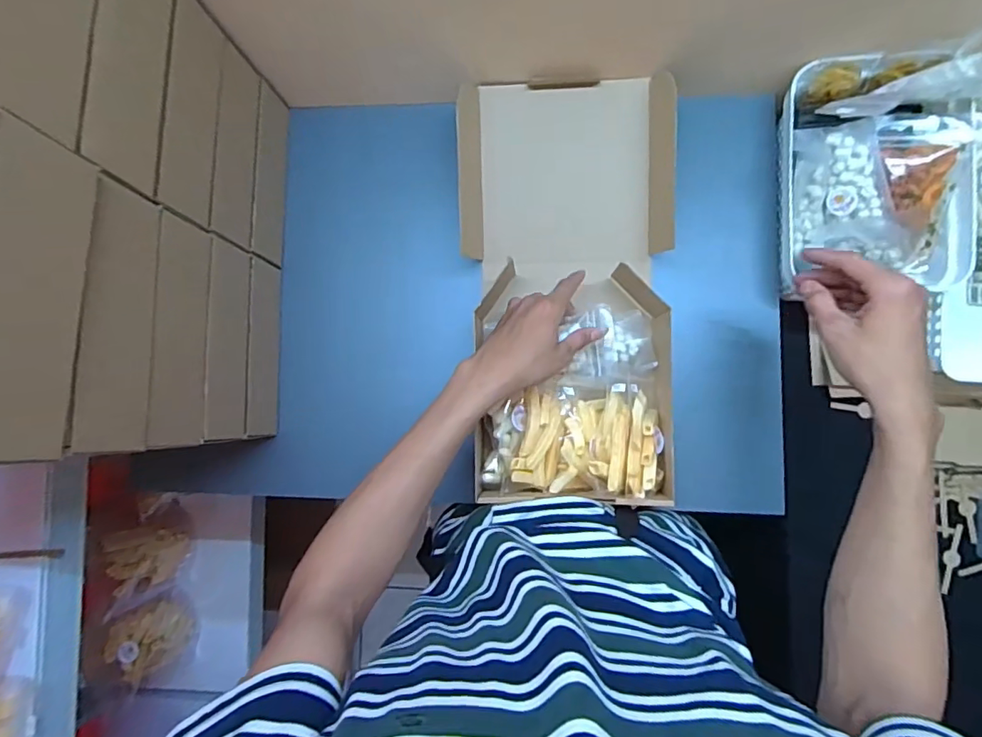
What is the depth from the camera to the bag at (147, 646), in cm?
88.8
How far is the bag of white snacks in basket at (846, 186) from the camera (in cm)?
57.3
